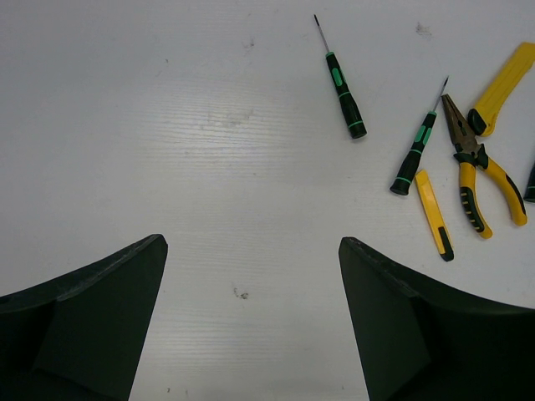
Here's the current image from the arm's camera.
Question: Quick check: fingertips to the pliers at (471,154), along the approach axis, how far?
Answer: Approximately 0.181 m

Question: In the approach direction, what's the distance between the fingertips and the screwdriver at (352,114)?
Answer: Approximately 0.210 m

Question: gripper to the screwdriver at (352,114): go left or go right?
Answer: Right

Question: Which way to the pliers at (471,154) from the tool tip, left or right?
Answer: Right

